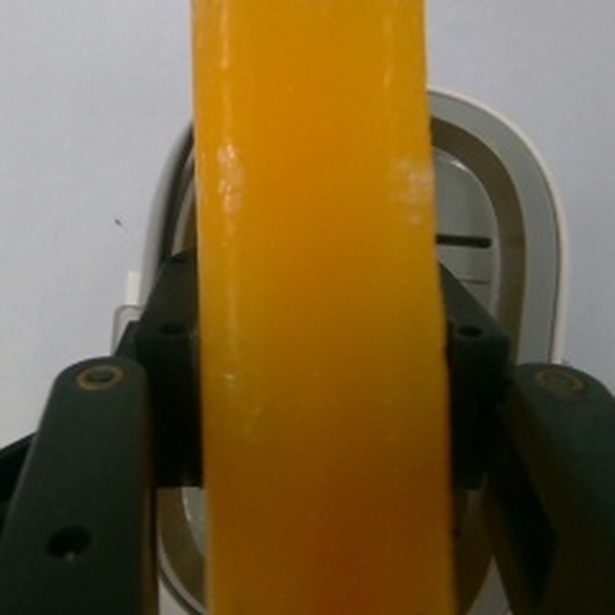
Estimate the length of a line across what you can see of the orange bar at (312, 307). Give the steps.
True size ≈ 3.3 cm
Opposite edges: (202, 311), (440, 303)
Size in pixels = sqrt((440 - 202)^2 + (311 - 303)^2) = 238 px
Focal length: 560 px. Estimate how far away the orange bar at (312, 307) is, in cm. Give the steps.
Depth = focal length * true size / size in pixels = 560 * 3.3 / 238 = 7.8 cm
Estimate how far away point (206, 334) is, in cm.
7.8
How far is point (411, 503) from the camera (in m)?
0.075
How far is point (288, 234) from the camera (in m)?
0.076
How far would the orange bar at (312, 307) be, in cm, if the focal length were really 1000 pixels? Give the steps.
Depth = focal length * true size / size in pixels = 1000 * 3.3 / 238 = 13.9 cm
